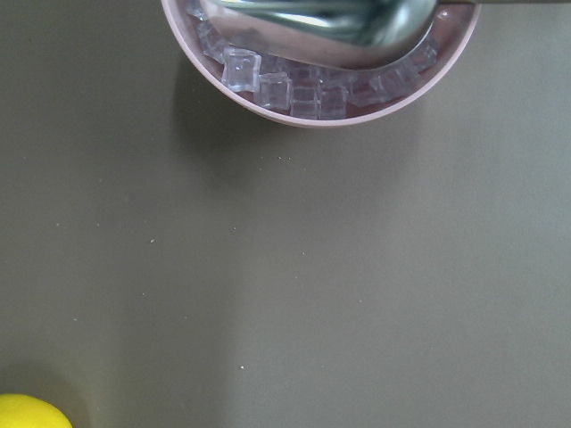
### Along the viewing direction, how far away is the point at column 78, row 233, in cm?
33.6 cm

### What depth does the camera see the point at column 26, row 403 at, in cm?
30.4 cm

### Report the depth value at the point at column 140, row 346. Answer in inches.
13.2 in

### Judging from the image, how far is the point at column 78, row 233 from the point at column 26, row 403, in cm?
13.1 cm

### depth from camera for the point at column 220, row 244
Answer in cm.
33.8 cm

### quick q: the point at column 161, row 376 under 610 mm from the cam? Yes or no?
yes

